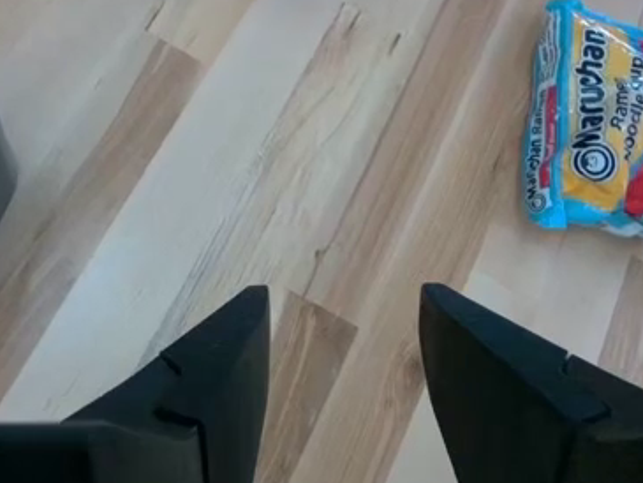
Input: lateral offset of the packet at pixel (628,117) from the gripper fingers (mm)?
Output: Approximately 171 mm right.
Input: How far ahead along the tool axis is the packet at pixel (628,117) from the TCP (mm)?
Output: 208 mm from the fingertips.
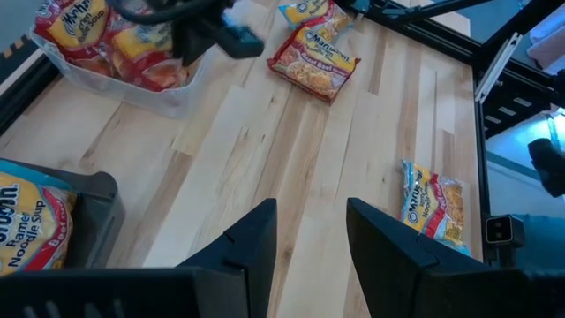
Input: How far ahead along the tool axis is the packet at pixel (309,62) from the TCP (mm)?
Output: 439 mm from the fingertips.
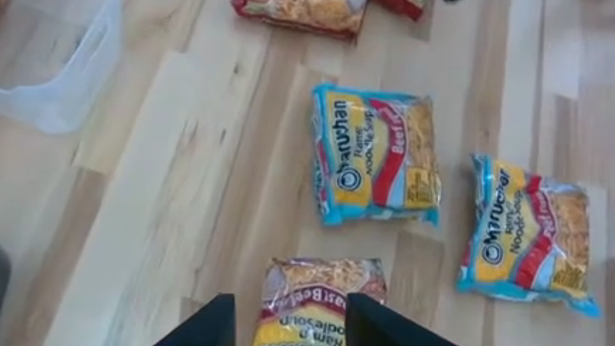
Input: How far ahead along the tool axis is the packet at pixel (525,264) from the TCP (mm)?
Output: 274 mm from the fingertips.
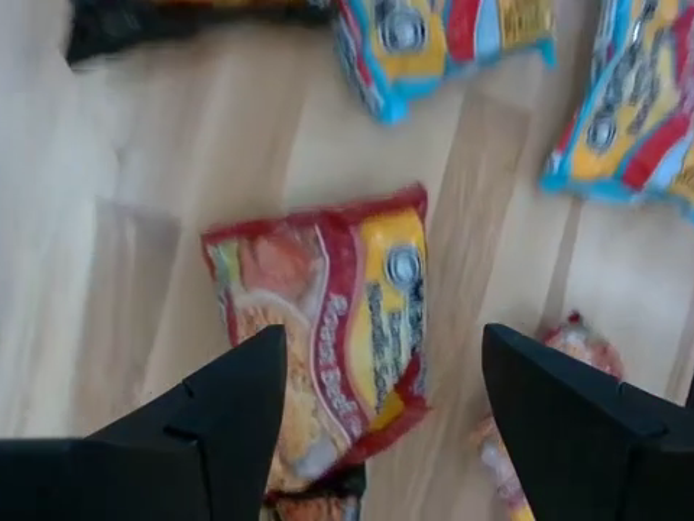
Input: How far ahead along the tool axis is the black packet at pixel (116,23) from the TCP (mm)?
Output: 115 mm from the fingertips.
